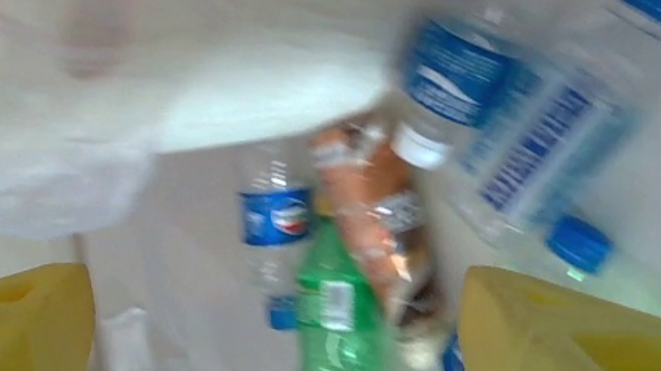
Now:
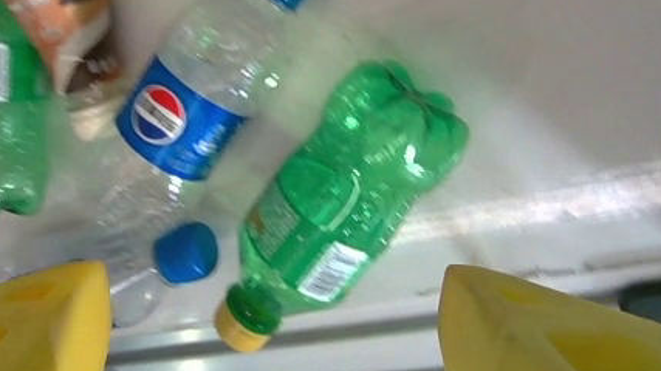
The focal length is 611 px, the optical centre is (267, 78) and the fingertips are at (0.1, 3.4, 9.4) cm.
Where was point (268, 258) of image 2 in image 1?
out of view
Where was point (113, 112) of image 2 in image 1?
[437, 349]
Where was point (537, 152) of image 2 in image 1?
out of view
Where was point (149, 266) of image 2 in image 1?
out of view
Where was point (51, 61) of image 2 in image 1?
[385, 300]
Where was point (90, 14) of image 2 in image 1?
[414, 264]
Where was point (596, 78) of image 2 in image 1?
out of view
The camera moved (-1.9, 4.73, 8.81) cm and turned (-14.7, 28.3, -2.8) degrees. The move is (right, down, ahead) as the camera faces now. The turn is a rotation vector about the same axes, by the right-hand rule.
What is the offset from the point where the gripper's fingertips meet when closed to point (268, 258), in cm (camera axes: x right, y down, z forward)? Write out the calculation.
In image 1: out of view, so can't triangulate
Estimated depth ≈ 26.7 cm
Right of the camera = (x − centre x) × depth / focal length = (268 − 267) × 26.7 / 611 = 0.0 cm
Down from the camera = (y − centre y) × depth / focal length = (258 − 78) × 26.7 / 611 = 7.9 cm
From the fingertips = (right, down, depth) − fingertips = (0.0, 7.9, 26.7) − (0.1, 3.4, 9.4) = (-0.1, 4.5, 17.3) cm
Between the fingers? no
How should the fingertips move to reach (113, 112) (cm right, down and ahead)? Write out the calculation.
In image 1: (437, 349)
Lens distortion: small
Without the rotation = (437, 349) rotated by (14.7, -28.3, 2.8) degrees = (117, 173)
Disparity in y = 173 − 112 = 61 px
Pixels from centre = 173 − 78 = 95 px
Depth = (focal length × move down − pixels from centre × move ahead) / disparity = (611 × 4.73 − 95 × 8.81) / 61 = (2890.03 − 836.95) / 61 = 2053.08 / 61 = 33.7 cm
Right of the camera = (x − centre x) × depth / focal length = (113 − 267) × 33.7 / 611 = -8.5 cm
Down from the camera = (y − centre y) × depth / focal length = (112 − 78) × 33.7 / 611 = 1.9 cm
From the fingertips = (right, down, depth) − fingertips = (-8.5, 1.9, 33.7) − (0.1, 3.4, 9.4) = (-8.6, -1.5, 24.3) cm
Between the fingers? no
